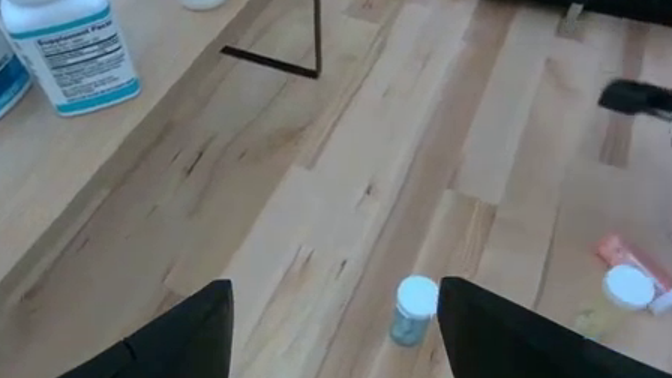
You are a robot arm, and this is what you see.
depth from camera for the greenish-blue bottle located at (x=413, y=309)
Answer in metres. Digits only.
0.292
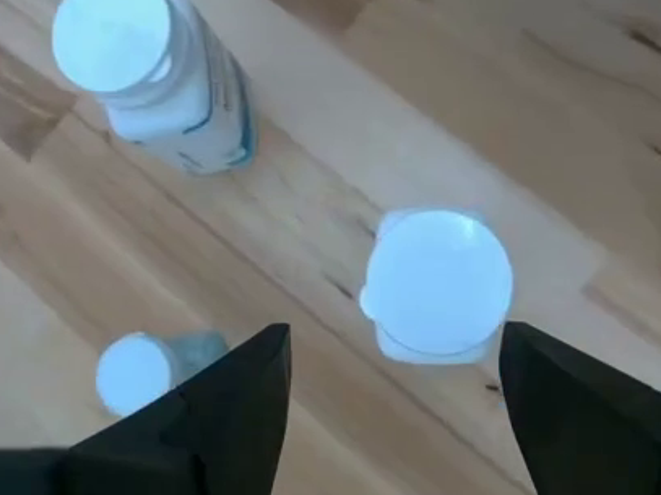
depth from camera for the white bottle located at (x=437, y=279)
Answer in metres. Digits only.
0.139
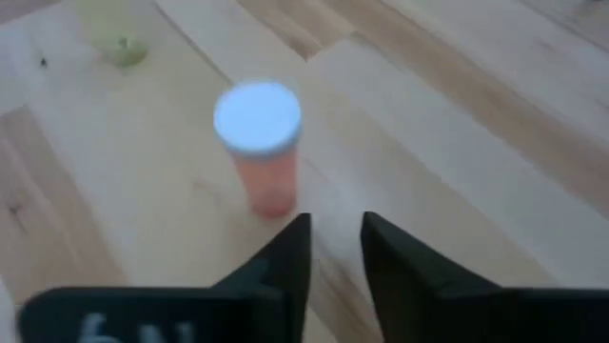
depth from camera for the spot at pixel (x=551, y=281)
Answer in metres. Digits only.
0.142
